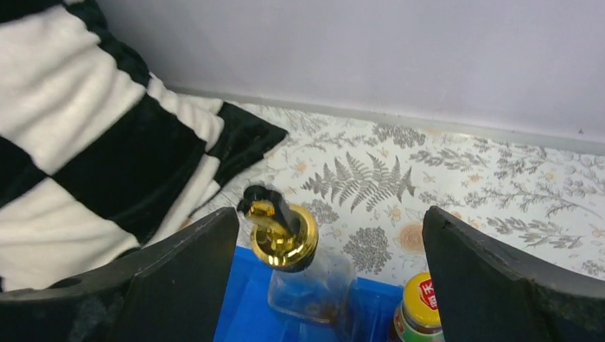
The depth at the spot at (x=506, y=122) is 20.6 inches.
The depth at the spot at (x=31, y=70) is 15.6 inches.
The depth at the spot at (x=110, y=71) is 18.3 inches.
The depth at the spot at (x=436, y=177) is 19.8 inches.
The depth at the spot at (x=107, y=74) is 18.1 inches.
